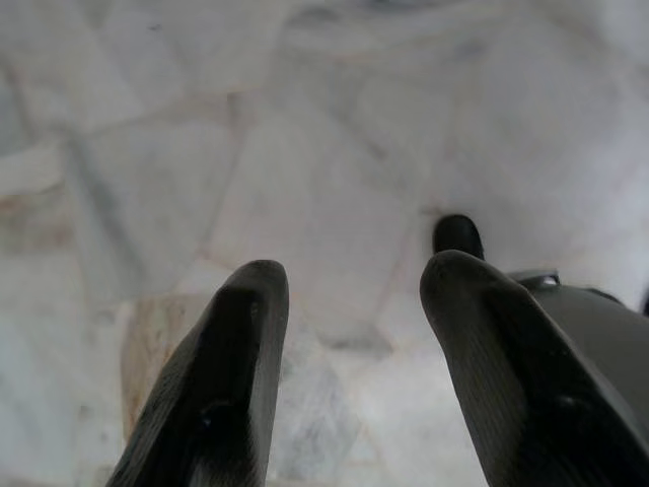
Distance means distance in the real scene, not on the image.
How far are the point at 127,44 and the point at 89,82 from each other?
0.113 metres

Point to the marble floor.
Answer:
(304, 122)

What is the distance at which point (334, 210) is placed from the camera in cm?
68.6

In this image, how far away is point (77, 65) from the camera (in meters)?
0.852

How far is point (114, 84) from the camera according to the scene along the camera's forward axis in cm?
84.3

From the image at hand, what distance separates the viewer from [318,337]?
698 millimetres

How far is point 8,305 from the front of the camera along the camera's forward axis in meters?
0.846

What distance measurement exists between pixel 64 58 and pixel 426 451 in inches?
41.07

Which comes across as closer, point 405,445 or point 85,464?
point 405,445

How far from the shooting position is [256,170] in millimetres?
733

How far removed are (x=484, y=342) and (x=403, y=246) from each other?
1.989 ft

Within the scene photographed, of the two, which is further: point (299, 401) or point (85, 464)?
point (85, 464)

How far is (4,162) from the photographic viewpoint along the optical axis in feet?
2.823

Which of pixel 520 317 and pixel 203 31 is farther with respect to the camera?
pixel 203 31

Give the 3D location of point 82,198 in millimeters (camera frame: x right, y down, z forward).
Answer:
(-499, -87, 831)

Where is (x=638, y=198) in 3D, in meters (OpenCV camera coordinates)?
(0.470, -0.064, 0.610)

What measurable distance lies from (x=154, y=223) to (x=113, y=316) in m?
0.199

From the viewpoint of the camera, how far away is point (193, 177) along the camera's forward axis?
2.569ft
